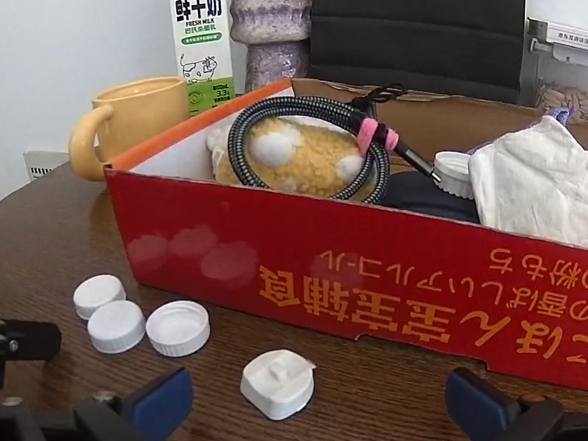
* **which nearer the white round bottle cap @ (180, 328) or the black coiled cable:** the white round bottle cap
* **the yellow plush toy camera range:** 9.2 inches
